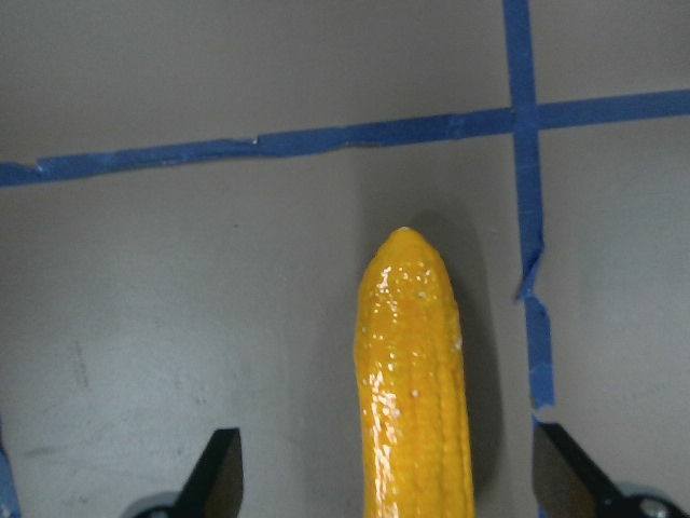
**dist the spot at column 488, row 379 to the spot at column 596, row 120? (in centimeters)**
11.3 centimetres.

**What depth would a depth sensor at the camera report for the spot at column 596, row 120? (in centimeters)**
19.7 centimetres.

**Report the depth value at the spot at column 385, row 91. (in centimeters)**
19.6 centimetres.

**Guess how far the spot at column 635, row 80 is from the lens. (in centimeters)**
19.5 centimetres.

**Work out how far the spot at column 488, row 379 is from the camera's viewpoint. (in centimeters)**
21.2 centimetres.

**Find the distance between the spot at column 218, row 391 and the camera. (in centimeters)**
21.3 centimetres.

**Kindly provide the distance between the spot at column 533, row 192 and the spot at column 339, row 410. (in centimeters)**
12.1 centimetres.

